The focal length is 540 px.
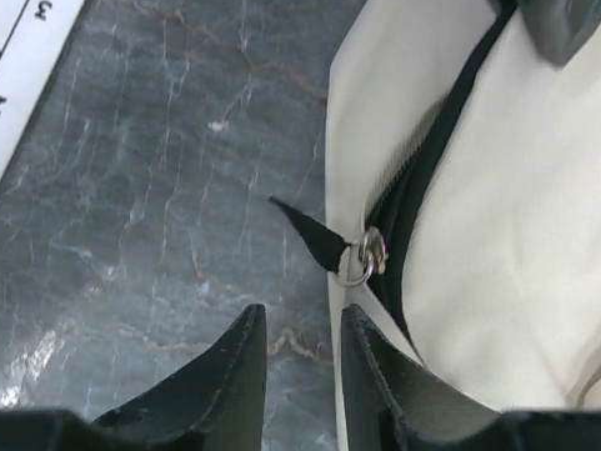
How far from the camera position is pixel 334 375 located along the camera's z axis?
196 mm

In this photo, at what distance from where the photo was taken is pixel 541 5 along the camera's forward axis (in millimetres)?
102

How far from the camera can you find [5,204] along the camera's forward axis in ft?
0.616

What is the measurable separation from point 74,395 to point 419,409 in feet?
0.486

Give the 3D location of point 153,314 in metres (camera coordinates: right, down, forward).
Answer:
(-0.052, 0.032, 0.190)

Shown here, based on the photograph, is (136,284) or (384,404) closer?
(384,404)

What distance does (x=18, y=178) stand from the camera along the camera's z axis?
0.189 m

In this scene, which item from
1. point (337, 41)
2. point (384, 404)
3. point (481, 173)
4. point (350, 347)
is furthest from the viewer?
point (337, 41)

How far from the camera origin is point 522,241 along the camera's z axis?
7.46 inches

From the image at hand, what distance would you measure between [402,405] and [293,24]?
16.3 cm

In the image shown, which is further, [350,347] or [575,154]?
[575,154]

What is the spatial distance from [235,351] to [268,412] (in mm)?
97

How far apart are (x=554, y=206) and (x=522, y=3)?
10.3 cm

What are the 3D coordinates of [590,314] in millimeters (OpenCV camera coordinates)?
(106, 33, 194)

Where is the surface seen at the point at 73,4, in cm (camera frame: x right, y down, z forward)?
(-8.0, -7.7, 19.4)

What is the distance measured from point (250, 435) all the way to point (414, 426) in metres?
0.044

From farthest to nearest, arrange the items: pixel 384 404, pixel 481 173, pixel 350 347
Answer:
pixel 481 173 → pixel 350 347 → pixel 384 404

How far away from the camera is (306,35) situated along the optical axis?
205mm

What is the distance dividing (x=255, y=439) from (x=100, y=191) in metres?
0.116

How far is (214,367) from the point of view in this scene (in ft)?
0.318

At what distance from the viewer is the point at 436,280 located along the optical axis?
18.8 centimetres

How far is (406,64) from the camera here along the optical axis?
19.7cm

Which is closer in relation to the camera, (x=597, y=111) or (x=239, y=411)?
(x=239, y=411)
